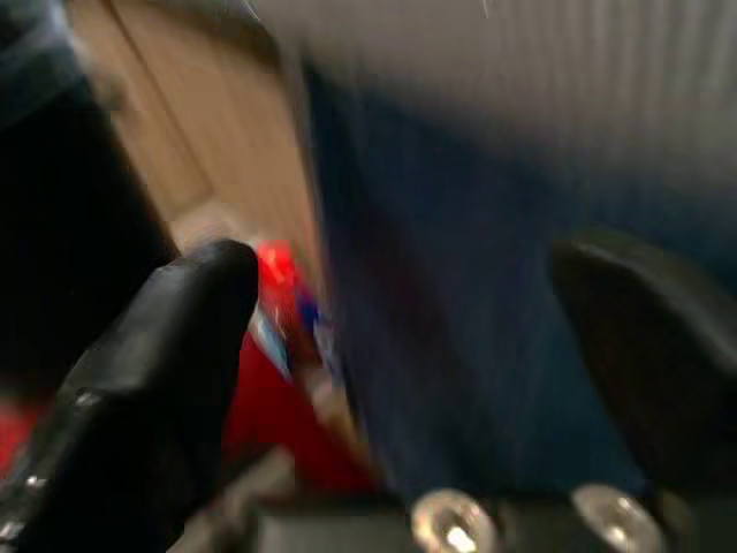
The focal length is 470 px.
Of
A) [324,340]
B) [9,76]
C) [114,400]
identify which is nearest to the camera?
[114,400]

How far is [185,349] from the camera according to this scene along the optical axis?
0.064m

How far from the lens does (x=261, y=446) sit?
48.7 centimetres

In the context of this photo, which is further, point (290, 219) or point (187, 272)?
point (290, 219)

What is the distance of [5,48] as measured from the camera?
276mm

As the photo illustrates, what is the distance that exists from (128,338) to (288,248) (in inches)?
36.82

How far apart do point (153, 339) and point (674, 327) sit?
7.1cm

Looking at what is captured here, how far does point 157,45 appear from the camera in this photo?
93.9 cm

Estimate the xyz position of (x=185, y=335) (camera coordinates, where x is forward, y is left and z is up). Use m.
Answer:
(0.065, 0.026, -0.009)

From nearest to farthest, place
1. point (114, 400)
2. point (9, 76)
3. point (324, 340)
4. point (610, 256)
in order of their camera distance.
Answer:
point (114, 400)
point (610, 256)
point (9, 76)
point (324, 340)

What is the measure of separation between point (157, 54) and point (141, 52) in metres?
0.152

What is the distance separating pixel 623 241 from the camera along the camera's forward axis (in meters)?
0.083

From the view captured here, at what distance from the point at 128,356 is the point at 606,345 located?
76mm

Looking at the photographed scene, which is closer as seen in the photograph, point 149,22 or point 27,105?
point 27,105

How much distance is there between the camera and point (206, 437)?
2.68 inches

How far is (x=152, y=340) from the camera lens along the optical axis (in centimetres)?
6.1

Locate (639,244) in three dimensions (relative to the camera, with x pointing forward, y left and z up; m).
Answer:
(0.082, -0.048, 0.005)

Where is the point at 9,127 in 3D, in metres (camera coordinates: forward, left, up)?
(0.284, 0.220, 0.088)

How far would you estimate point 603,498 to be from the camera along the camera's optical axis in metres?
0.062

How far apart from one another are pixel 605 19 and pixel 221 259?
10.8 cm

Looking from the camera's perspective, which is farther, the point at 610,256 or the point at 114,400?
the point at 610,256

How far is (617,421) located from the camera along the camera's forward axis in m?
0.082

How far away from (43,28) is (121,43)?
999 millimetres
